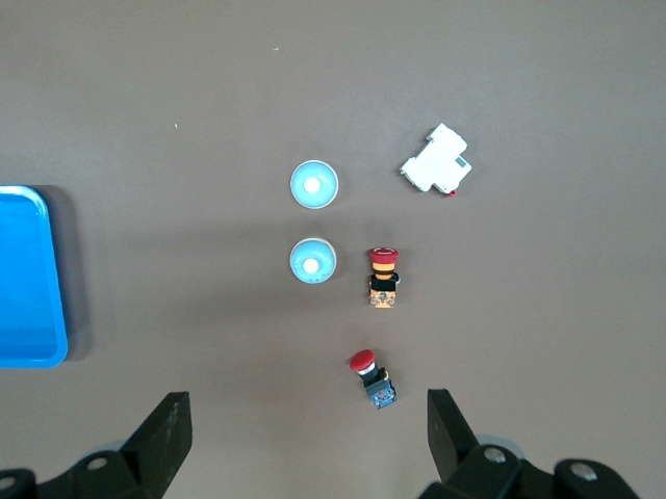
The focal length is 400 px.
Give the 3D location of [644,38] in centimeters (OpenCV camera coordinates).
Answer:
(37.8, -26.0, 49.0)

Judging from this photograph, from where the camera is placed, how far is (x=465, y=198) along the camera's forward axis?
53.8cm

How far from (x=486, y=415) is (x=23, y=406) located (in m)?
0.719

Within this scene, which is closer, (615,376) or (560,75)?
(560,75)

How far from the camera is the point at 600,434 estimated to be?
23.28 inches

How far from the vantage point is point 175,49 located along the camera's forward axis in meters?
0.520

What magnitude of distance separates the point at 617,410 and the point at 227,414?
22.83 inches

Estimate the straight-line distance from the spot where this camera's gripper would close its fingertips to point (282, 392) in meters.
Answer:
0.472

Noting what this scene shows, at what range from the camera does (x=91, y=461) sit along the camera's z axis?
0.337 ft

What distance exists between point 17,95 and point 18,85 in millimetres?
12

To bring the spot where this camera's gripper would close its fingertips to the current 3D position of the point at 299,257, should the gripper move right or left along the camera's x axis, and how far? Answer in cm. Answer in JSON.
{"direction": "left", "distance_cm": 3.7}

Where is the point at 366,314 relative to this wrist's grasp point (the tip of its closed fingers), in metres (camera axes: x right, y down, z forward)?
(0.056, 0.031, 0.412)

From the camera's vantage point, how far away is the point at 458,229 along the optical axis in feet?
1.791

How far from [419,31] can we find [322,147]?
0.616 ft

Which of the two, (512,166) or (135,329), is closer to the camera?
(512,166)

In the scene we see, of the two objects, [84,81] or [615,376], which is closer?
[84,81]

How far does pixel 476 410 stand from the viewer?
23.41 inches

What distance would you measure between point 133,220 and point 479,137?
19.09 inches

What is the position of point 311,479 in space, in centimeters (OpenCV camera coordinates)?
(-3.7, 36.1, 63.1)

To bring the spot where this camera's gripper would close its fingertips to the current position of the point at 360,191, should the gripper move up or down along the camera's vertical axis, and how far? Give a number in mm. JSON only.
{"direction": "up", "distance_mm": 140}

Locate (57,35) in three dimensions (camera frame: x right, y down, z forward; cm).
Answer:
(-36.4, -28.3, 52.3)

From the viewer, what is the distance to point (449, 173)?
0.499 meters

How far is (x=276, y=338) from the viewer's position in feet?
1.934

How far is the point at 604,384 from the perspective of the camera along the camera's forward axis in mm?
577

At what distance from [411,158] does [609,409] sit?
1.541 feet
